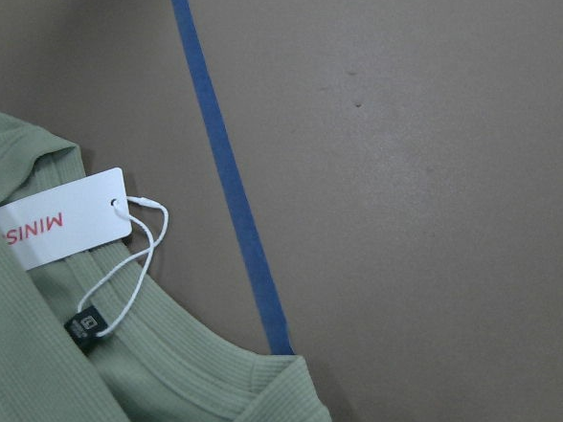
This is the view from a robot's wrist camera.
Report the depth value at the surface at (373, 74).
Approx. 23.2 cm

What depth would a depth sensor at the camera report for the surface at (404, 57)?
Approx. 23.4 cm

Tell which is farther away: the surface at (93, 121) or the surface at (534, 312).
The surface at (93, 121)

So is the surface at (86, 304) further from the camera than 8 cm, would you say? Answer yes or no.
Yes

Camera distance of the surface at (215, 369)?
Approx. 17.9 cm

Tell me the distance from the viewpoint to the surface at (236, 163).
Approx. 22.1 cm

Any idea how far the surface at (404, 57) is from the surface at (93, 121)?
Approx. 17.3 cm

